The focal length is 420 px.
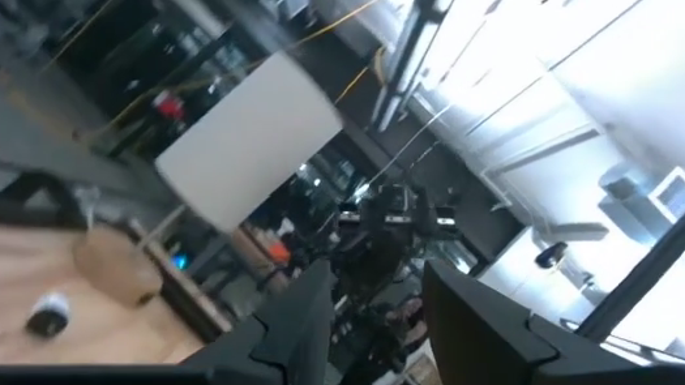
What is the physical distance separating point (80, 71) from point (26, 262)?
197.63 inches

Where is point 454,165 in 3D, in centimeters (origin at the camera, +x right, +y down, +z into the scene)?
(127.5, -30.8, 481.8)

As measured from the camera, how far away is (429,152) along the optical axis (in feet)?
15.846

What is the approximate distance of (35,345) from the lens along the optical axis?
1.322ft

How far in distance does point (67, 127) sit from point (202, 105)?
1.346 meters

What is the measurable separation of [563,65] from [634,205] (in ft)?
3.484

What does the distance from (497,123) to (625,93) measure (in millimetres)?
1438

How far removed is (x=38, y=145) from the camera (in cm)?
339.1

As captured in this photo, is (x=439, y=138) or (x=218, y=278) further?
(x=439, y=138)

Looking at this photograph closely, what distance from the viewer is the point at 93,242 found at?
1.980 ft

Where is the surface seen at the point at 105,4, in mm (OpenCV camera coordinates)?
(-2566, -2029, 4596)

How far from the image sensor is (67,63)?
458.0 centimetres

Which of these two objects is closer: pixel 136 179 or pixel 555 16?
pixel 555 16

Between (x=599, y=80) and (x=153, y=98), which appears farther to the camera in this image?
(x=153, y=98)

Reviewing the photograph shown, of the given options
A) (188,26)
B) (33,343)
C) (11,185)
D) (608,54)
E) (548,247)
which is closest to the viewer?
(33,343)

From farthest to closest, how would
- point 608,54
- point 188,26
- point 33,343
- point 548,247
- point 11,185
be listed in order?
point 188,26, point 548,247, point 608,54, point 11,185, point 33,343

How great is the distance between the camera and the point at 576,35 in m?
2.686

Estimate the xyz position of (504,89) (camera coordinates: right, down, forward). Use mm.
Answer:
(1384, -879, 3631)

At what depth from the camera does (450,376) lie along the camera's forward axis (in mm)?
85

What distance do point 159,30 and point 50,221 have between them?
190.04 inches

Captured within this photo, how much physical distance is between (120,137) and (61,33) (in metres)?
1.217

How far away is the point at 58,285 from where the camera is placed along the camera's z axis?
509 mm

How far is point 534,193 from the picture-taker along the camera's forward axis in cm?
437.3
